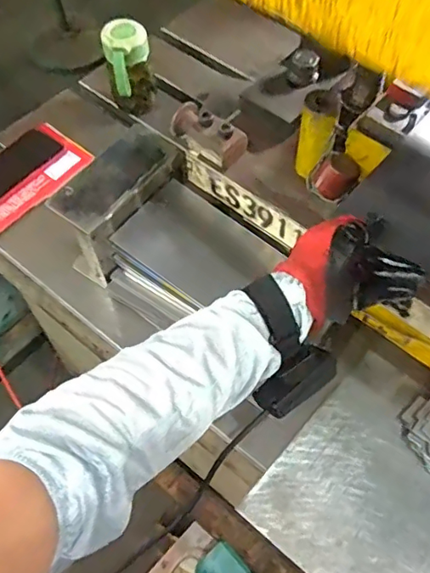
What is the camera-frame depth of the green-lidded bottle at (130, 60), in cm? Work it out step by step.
Edges: (120, 18), (139, 115)
True size across the line of sight ≈ 15.4 cm
Size in the image = sqrt((139 - 120)^2 + (115 - 18)^2) = 99 px
Focal length ≈ 520 px
Distance from the camera = focal length * true size / size in the image = 520 * 15.4 / 99 = 80.9 cm
